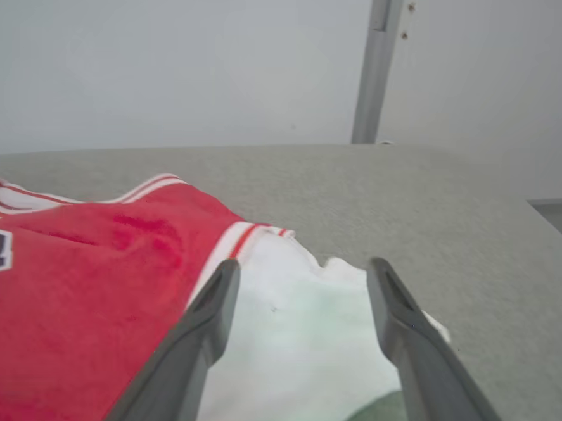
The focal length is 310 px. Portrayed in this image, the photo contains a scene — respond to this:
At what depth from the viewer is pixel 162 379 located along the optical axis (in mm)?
65

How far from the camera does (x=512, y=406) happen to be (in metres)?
0.138

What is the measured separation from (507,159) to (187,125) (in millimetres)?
656

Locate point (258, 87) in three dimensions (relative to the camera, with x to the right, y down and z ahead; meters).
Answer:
(-0.031, -0.174, 0.445)

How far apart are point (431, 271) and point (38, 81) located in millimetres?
499

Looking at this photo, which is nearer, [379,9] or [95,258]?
[95,258]

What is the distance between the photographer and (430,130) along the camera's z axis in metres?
0.584

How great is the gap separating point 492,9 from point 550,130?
12.31 inches

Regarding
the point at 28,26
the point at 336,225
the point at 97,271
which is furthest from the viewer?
the point at 28,26

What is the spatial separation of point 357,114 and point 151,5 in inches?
12.35

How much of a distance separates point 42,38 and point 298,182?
36.5 centimetres

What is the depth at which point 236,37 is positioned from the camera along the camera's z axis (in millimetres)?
403

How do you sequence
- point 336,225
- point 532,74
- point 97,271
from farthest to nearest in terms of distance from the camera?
point 532,74 > point 336,225 > point 97,271

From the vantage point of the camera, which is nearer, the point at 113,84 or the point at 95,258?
the point at 95,258

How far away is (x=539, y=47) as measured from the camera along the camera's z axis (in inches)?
20.27

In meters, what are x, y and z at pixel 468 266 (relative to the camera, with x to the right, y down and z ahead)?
(0.124, 0.037, 0.200)

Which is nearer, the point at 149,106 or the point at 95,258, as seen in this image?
the point at 95,258

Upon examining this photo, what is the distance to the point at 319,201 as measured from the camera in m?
0.253

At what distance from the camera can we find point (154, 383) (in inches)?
2.50

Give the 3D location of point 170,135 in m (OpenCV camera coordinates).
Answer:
(-0.162, -0.111, 0.468)

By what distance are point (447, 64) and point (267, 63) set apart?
1.037ft

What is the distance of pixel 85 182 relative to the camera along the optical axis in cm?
28.2

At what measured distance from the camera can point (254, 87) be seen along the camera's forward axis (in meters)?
0.443
